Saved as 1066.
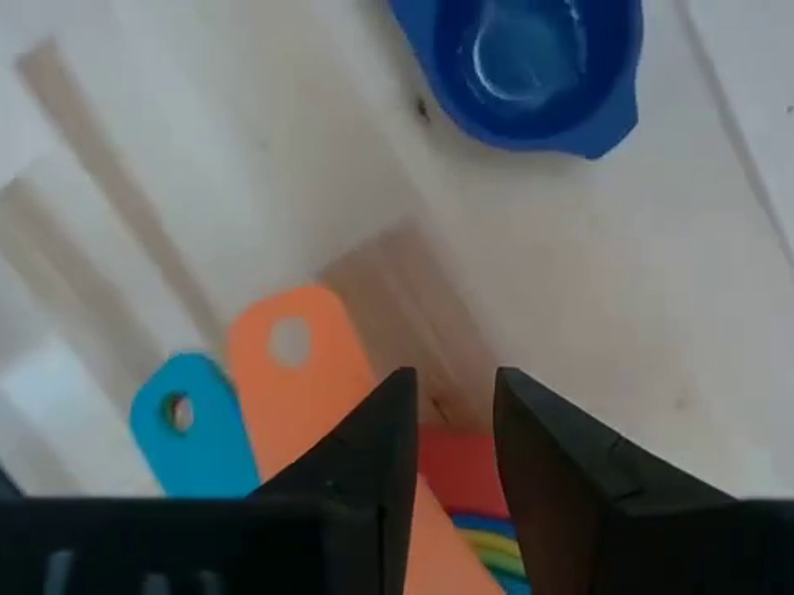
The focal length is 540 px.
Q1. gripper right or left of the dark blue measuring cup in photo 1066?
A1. left

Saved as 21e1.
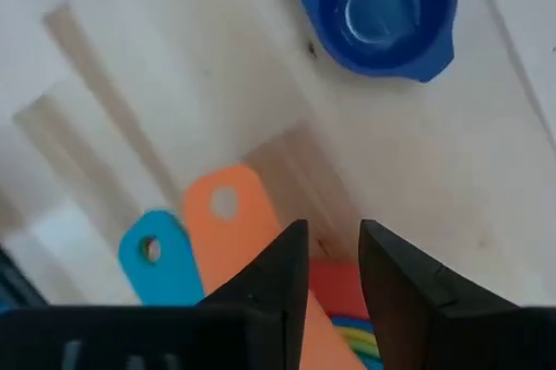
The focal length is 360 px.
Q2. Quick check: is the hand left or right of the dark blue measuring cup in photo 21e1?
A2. left

